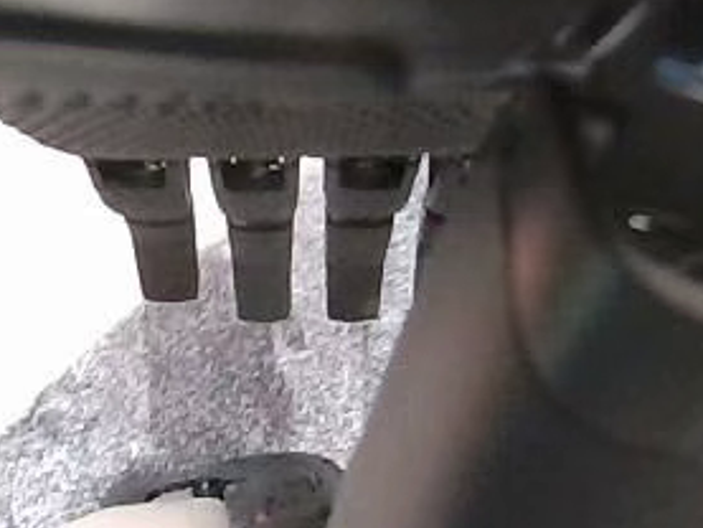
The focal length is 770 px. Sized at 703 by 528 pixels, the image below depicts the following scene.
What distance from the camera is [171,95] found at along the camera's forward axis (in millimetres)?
67

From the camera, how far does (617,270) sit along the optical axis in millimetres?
47

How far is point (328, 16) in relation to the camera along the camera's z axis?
0.06 m

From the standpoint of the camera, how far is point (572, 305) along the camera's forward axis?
4.8 centimetres

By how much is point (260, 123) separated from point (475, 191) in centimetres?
2.4

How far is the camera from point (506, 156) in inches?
2.27

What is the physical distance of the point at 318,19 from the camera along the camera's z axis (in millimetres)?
56

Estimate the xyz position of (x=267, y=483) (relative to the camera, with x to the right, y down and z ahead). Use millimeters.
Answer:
(-60, 158, 538)

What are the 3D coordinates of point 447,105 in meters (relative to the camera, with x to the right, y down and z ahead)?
(0.008, -0.013, 0.065)

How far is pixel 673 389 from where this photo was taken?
1.85 inches

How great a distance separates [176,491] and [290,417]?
0.10 metres

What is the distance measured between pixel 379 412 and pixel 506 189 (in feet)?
0.08

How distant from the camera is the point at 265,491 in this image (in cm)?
53.5

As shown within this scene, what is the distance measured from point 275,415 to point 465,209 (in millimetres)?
542

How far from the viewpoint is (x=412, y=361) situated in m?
0.06

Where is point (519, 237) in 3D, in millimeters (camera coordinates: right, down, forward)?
(11, -2, 53)

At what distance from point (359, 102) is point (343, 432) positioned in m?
0.54

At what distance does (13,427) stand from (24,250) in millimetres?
133
